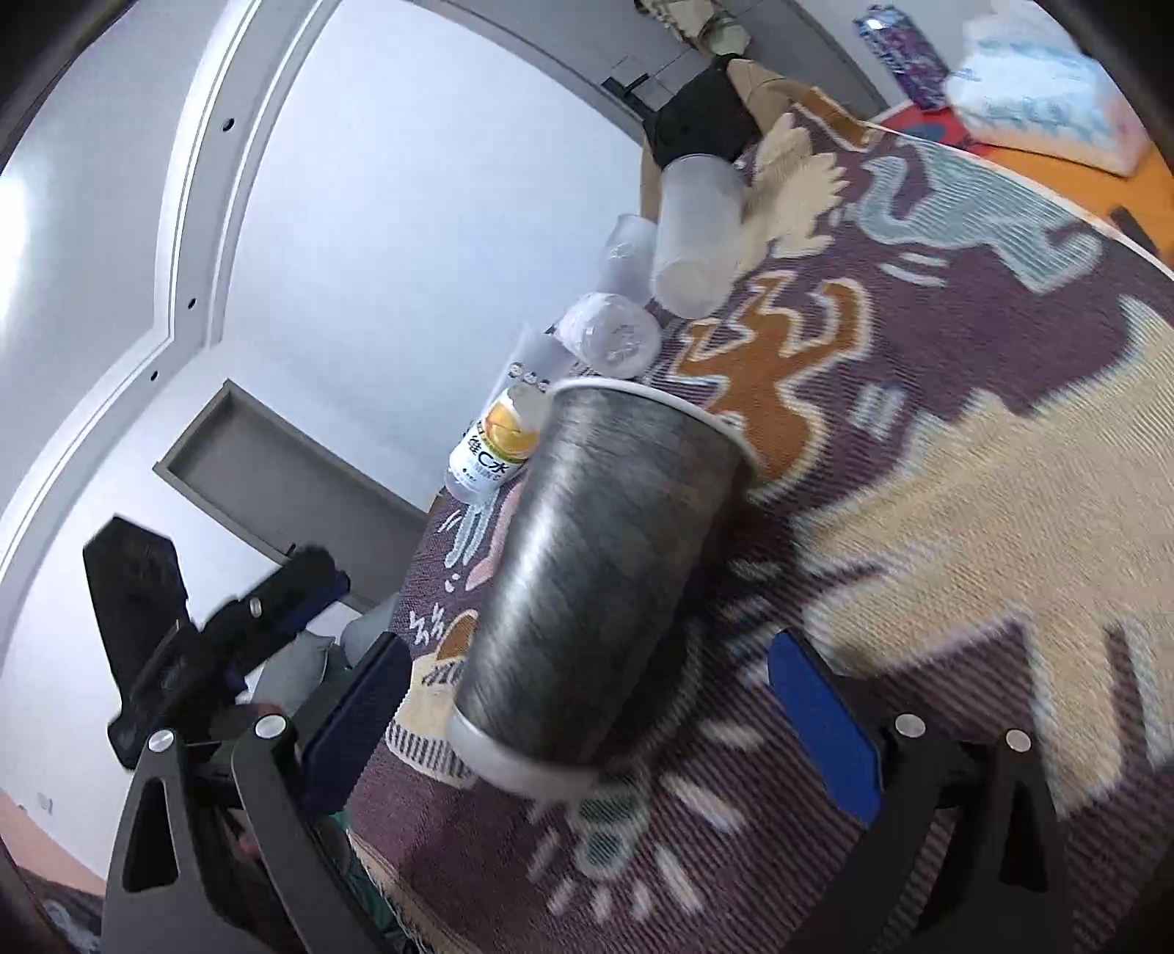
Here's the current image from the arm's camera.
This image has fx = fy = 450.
* **gripper opening for the dark grey paper cup @ 633,481:** 2.3 inches
* **camera range to the dark grey paper cup @ 633,481:** 5.2 inches
* **farther target (the patterned cloth @ 943,362, the frosted cup @ 695,263):** The frosted cup
